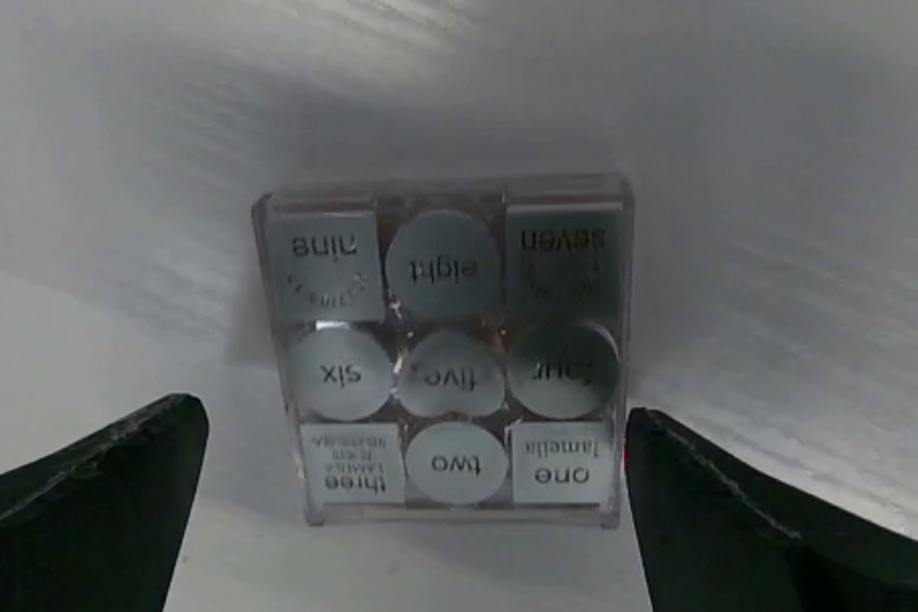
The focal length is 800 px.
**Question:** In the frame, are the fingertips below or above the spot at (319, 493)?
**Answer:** above

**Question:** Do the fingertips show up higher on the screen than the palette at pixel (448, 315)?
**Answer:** no

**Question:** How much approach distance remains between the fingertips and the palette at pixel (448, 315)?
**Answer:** 1.2 cm

